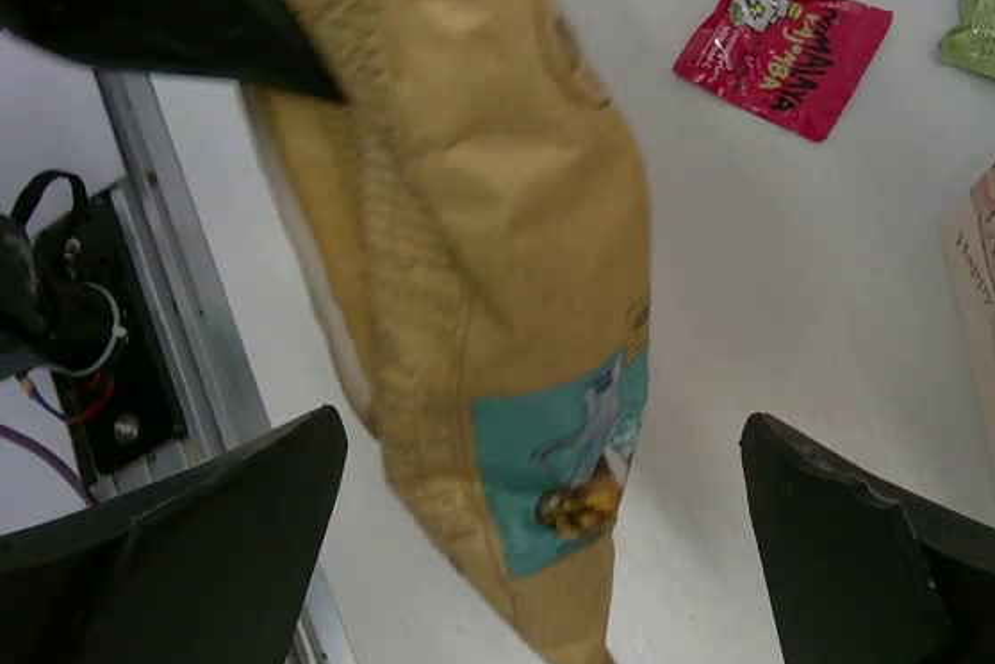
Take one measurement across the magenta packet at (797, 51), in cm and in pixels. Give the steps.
Physical size ≈ 9.7 cm
Endpoints: (714, 10), (859, 82)
Size in the image = √((859 - 714)² + (82 - 10)²) = 162 px
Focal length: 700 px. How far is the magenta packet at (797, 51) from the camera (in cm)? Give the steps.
Distance from the camera = focal length · physical size / size in the image = 700 · 9.7 / 162 = 41.9 cm
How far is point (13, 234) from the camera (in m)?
0.407
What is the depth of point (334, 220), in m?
0.187
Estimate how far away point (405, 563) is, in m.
0.423
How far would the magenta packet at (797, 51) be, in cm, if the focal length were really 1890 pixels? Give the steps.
Distance from the camera = focal length · physical size / size in the image = 1890 · 9.7 / 162 = 113.2 cm
